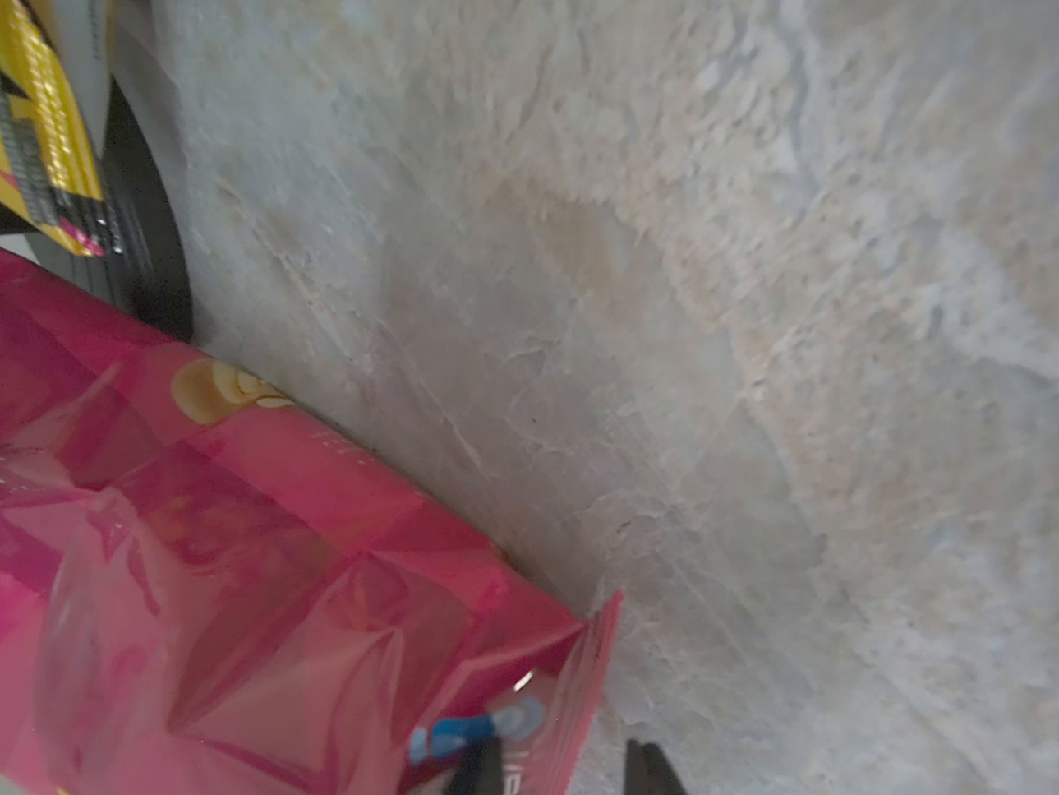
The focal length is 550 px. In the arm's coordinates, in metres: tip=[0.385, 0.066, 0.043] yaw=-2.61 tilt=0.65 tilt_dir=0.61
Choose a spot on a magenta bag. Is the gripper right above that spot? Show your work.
Magenta bag: at (98, 474)
Where the gripper would land: (571, 756)
Error right in the image: about -0.109 m
Error up in the image: about 0.027 m
Image right, in the arm's axes = (cos(yaw), sin(yaw)) = (cos(-2.61), sin(-2.61)) = (-0.862, -0.507)
Image up, in the arm's axes = (-sin(yaw), cos(yaw)) = (0.507, -0.862)
Move = error right * image right + error up * image up = -0.109 * (-0.862, -0.507) + 0.027 * (0.507, -0.862) = (0.108, 0.032) m
Target = tip + move = (0.385, 0.066) + (0.108, 0.032) = (0.493, 0.098) m
Length of the move = sqrt(0.108^2 + 0.032^2) = 0.113 m
Lined up (within 0.02 m)? 0.113 >= 0.02, so no
